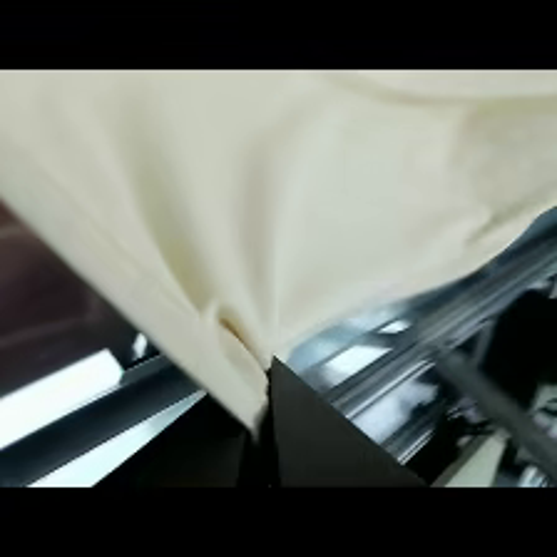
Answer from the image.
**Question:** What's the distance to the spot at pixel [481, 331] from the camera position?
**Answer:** Around 682 mm.

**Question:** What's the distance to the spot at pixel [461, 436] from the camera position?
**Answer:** Around 789 mm.

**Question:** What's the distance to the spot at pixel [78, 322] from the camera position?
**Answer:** Around 303 mm.

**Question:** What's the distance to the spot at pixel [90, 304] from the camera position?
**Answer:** Around 303 mm.

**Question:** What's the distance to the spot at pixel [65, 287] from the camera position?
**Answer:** Around 289 mm.

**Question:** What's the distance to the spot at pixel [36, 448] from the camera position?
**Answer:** Around 314 mm.

